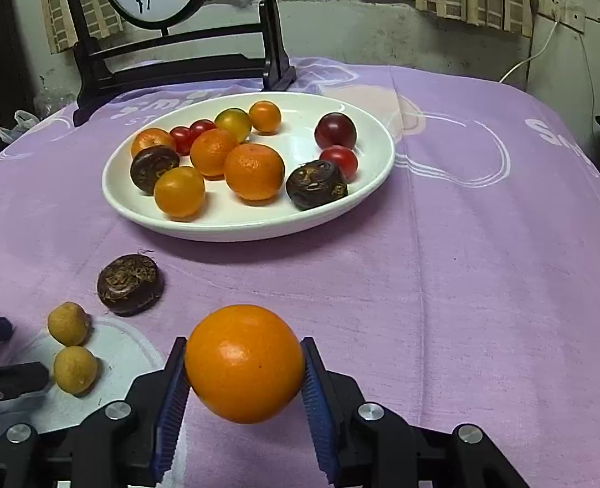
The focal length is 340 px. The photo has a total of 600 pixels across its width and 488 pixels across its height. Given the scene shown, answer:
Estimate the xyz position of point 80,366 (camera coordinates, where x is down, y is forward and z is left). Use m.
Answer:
(0.065, 0.144, 0.114)

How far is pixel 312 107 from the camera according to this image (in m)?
0.359

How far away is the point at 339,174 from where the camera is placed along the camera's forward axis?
23.7cm

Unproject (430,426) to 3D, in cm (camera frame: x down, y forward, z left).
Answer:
(8.5, 13.9, -6.6)

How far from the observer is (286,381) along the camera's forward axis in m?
0.095

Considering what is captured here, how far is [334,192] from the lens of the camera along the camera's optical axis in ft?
0.762

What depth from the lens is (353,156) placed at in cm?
26.4

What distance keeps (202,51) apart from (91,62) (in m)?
0.663

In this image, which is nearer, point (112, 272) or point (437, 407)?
point (437, 407)

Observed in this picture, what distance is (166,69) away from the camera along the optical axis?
0.469m

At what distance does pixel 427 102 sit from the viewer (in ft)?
1.291

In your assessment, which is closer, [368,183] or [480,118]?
[368,183]

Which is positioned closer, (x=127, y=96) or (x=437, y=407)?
(x=437, y=407)

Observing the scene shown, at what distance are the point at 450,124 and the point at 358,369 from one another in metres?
0.309

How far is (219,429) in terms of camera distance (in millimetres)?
142

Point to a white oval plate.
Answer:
[372,177]

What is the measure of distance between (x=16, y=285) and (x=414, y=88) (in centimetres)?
51.9

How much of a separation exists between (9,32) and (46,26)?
40.6 cm
